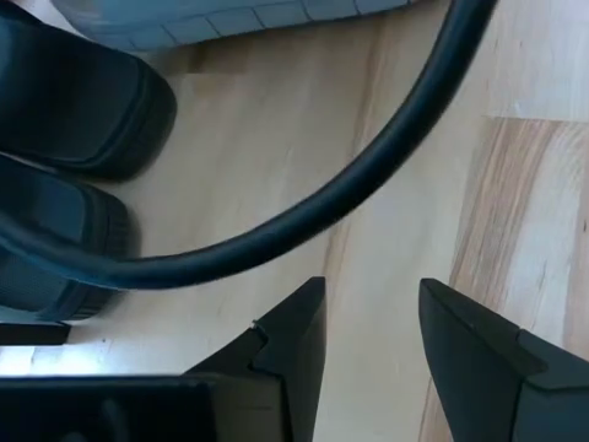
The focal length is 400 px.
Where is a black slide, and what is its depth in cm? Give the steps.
Pixel: (54, 98)
Endpoints: (27, 159), (66, 32)
Span in the image = sqrt((66 - 27)**2 + (159 - 32)**2) = 133 px
Actual span ~ 8.3 cm
Distance from the camera = focal length * actual span / span in the image = 400 * 8.3 / 133 = 25.0 cm
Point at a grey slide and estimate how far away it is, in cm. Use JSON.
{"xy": [133, 25], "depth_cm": 20.9}
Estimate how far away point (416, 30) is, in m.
0.202
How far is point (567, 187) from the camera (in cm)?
16.2
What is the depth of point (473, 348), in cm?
7.2
